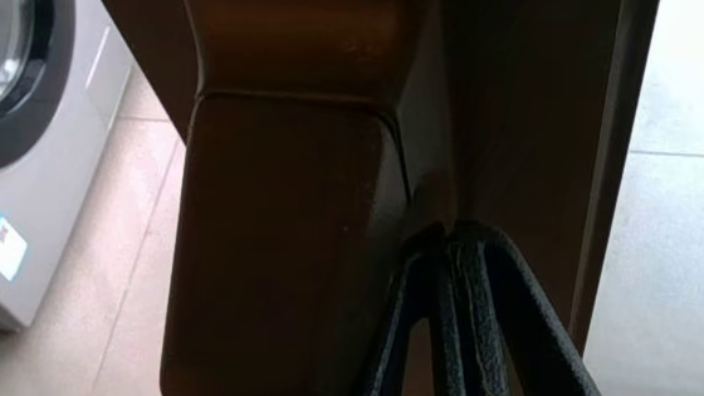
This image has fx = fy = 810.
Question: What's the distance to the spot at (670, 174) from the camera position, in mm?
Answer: 1305

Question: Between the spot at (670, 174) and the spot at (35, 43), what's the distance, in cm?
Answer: 105.7

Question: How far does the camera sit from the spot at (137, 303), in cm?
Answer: 142.0

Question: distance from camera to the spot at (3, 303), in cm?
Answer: 132.8

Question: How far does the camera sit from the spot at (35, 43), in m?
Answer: 1.358

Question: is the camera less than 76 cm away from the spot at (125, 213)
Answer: no

